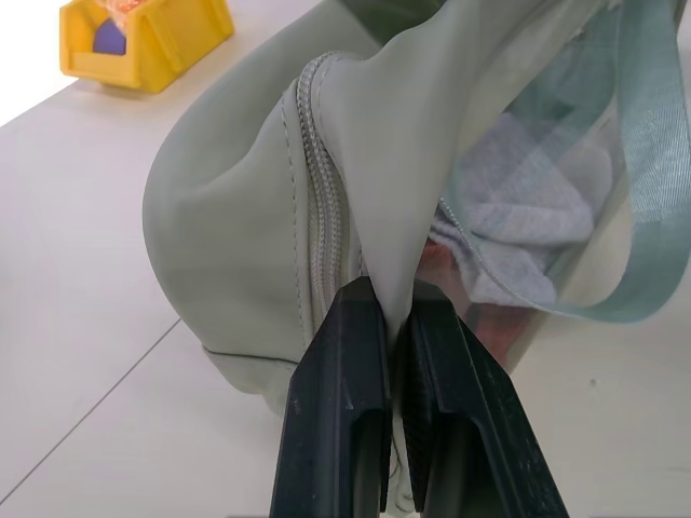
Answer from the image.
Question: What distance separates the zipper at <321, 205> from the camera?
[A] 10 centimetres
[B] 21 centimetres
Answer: A

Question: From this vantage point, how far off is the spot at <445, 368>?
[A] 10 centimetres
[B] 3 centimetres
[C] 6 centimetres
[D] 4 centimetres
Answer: C

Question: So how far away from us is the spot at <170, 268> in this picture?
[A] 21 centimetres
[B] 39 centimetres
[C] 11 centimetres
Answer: C

